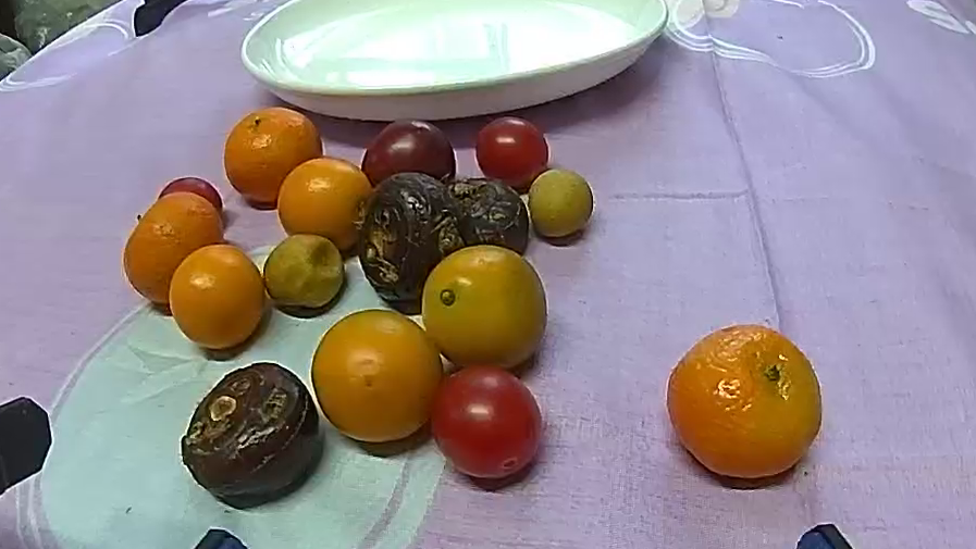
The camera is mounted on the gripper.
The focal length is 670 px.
Q: Would swinging the camera right bring the orange seen at (x=741, y=396) closer to the middle of the image?
A: Yes
Q: Scanning the image like a line of Arabic text, which would you come to first, the orange seen at (x=741, y=396) or the small round red tomato seen at (x=488, y=426)?
A: The orange
Q: For someone standing behind the camera and looking the same way, is the dark brown fruit seen at (x=251, y=440) to their right or left?
A: Left
Q: Should I tell a person facing the camera to turn to their right from the dark brown fruit seen at (x=251, y=440) to find the small round red tomato seen at (x=488, y=426)?
A: No
